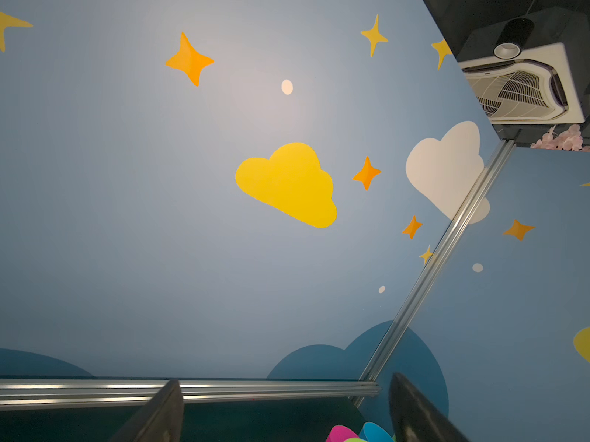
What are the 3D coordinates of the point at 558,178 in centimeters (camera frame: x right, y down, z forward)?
(66.8, -9.8, 67.9)

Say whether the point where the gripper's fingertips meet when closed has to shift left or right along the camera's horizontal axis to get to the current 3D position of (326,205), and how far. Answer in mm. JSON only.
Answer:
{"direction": "right", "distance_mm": 72}

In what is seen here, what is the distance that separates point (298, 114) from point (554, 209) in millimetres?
692

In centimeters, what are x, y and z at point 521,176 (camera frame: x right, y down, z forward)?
(62.7, -11.2, 73.9)

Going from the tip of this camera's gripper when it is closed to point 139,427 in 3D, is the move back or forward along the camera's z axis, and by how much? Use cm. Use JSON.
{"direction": "back", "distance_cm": 2.5}

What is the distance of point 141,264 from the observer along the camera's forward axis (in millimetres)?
412

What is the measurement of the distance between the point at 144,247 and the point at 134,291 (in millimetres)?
82

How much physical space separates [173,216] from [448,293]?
31.59 inches

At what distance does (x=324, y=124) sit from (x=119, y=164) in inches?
13.89

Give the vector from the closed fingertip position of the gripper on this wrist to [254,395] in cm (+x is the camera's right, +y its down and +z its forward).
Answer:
(-9.8, 35.0, 49.5)

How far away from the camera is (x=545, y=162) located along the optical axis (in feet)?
2.324

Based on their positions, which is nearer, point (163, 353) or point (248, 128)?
point (248, 128)

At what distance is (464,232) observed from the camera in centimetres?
79.9

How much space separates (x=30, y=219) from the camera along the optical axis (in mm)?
329

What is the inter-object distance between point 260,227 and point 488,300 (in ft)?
2.188

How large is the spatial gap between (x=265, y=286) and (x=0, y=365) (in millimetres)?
452

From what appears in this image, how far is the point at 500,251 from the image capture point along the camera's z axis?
2.349ft

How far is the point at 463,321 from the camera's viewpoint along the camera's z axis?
0.725 metres

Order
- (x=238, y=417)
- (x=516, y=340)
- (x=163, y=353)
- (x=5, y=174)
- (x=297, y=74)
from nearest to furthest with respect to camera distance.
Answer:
(x=5, y=174) < (x=297, y=74) < (x=163, y=353) < (x=238, y=417) < (x=516, y=340)

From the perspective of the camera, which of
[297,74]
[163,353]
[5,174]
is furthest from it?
[163,353]

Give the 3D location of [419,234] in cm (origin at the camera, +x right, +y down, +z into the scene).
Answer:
(36.9, 4.3, 75.7)

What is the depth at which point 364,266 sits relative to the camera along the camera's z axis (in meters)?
0.686

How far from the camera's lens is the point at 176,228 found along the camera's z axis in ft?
1.387

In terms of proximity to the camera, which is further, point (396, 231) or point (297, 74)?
point (396, 231)

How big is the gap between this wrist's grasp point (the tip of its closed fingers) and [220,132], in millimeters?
395

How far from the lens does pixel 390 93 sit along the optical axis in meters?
0.547

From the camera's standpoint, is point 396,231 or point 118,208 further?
point 396,231
